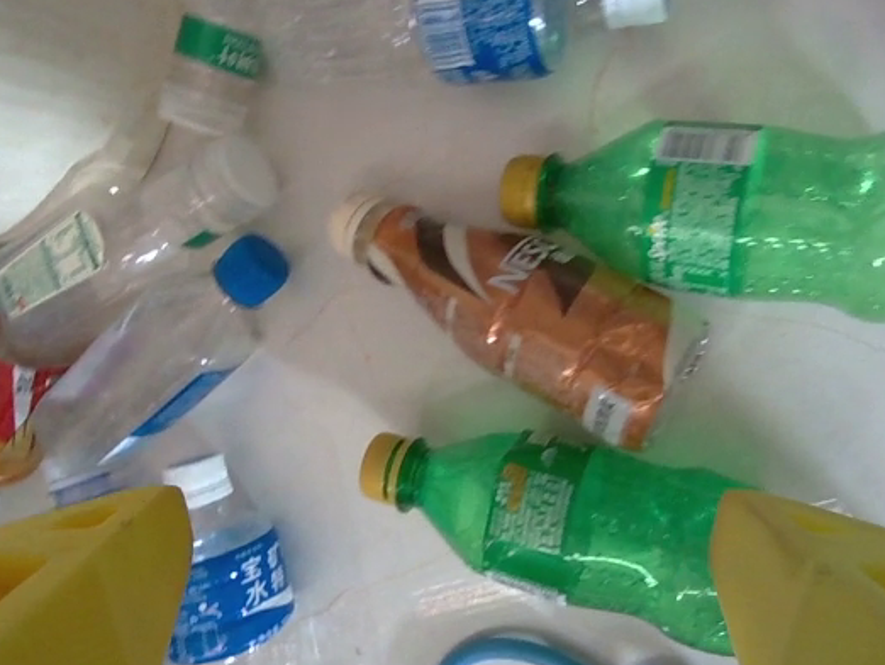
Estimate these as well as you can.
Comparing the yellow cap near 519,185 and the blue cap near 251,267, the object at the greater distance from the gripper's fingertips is the blue cap.
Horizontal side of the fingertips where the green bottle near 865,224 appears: right
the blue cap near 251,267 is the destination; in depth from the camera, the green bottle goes farther
